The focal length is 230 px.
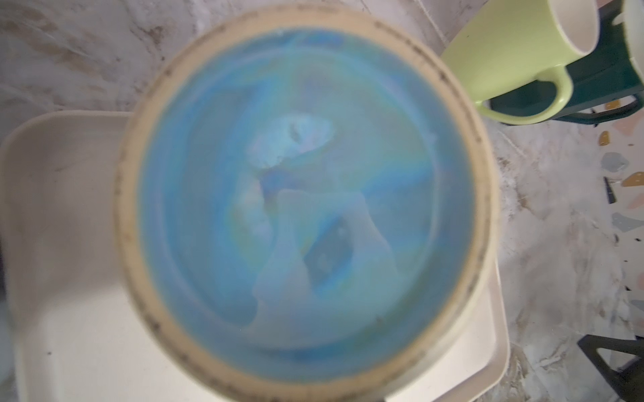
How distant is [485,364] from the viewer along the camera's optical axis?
0.26m

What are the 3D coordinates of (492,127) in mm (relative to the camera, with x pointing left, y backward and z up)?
(-230, -299, 101)

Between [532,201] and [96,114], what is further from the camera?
[532,201]

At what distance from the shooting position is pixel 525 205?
0.32 meters

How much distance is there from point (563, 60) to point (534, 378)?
351mm

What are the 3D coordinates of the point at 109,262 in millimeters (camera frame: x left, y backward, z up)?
(122, -132, -29)

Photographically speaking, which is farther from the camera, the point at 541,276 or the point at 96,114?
the point at 541,276

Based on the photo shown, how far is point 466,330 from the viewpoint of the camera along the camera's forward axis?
250 millimetres

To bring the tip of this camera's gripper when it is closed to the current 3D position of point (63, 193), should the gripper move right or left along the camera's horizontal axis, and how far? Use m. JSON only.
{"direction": "left", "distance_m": 0.143}

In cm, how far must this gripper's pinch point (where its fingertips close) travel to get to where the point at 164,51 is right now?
19.5

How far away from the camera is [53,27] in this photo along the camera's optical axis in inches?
5.26

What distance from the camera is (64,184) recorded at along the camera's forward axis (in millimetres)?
127

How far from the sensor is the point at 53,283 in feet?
0.40

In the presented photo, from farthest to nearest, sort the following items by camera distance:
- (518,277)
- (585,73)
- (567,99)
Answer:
(518,277), (585,73), (567,99)

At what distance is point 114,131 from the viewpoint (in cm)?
13.9

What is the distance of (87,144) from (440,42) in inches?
13.65

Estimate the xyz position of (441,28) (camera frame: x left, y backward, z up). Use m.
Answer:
(-0.148, -0.271, 0.204)

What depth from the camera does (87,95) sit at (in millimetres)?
137

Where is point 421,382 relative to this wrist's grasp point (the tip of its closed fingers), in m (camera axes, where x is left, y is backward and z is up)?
(-0.101, -0.125, -0.108)

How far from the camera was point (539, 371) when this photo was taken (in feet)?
0.99

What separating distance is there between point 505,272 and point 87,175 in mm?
417

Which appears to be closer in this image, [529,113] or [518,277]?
[529,113]

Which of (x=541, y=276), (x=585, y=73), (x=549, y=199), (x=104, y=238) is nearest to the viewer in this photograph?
(x=104, y=238)

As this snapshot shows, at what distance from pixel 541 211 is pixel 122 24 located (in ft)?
1.66

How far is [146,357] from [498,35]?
341 millimetres

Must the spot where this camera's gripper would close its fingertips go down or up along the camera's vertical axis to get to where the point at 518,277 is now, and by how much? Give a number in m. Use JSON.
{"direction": "down", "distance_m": 0.033}

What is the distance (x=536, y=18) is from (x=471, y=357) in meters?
0.30
